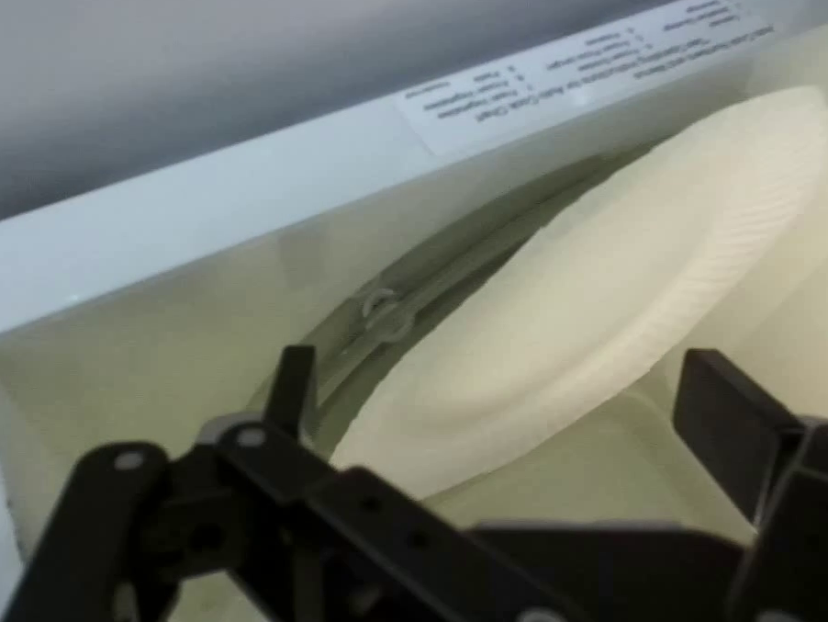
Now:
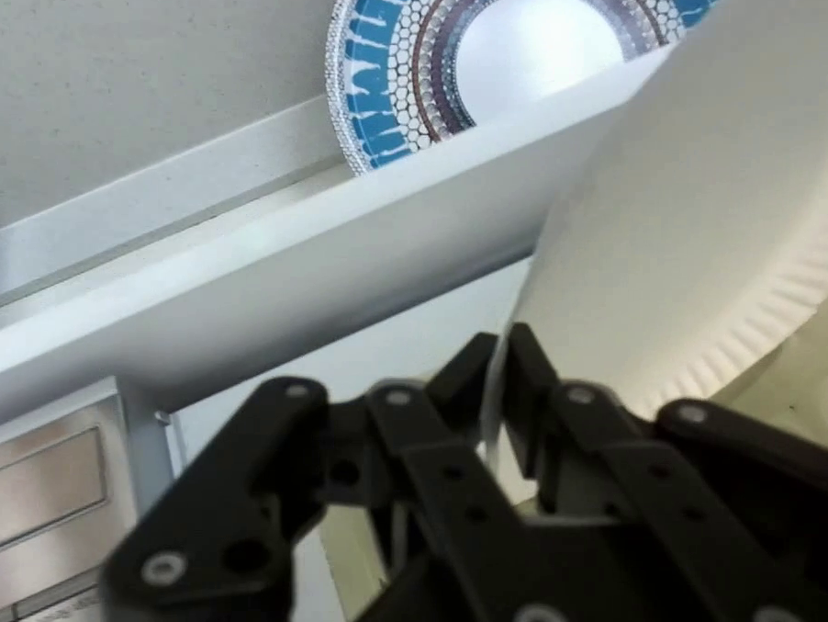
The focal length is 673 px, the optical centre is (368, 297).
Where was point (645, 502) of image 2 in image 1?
on the gripper
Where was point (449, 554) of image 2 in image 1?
on the gripper
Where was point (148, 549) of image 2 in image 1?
on the gripper
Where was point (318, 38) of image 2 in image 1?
out of view
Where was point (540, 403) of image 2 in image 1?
on the gripper
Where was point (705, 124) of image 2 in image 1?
out of view
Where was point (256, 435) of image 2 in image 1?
on the gripper
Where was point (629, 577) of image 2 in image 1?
on the gripper
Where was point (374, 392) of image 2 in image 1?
on the gripper
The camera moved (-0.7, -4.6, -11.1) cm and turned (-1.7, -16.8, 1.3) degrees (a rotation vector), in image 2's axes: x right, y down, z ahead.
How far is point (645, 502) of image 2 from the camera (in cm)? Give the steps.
In image 1: it moves with the camera, so can't triangulate
Depth by eye ≈ 9.1 cm
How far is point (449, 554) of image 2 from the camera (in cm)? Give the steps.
In image 1: it moves with the camera, so can't triangulate
Depth by eye ≈ 8.2 cm
